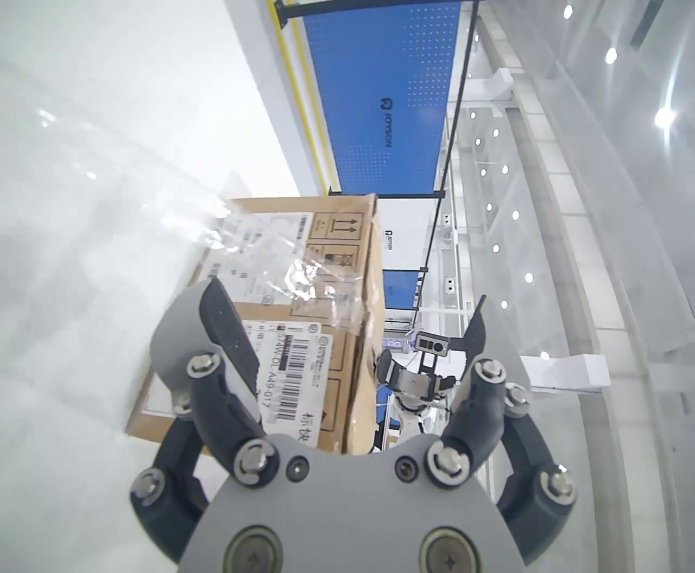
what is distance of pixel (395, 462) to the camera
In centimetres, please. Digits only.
6.0
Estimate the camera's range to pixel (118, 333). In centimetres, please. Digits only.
17.4
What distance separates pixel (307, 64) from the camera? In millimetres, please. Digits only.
1784
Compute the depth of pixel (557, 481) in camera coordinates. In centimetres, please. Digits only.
6.2
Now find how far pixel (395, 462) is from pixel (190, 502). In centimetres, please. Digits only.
5.6
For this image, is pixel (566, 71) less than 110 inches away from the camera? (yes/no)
no
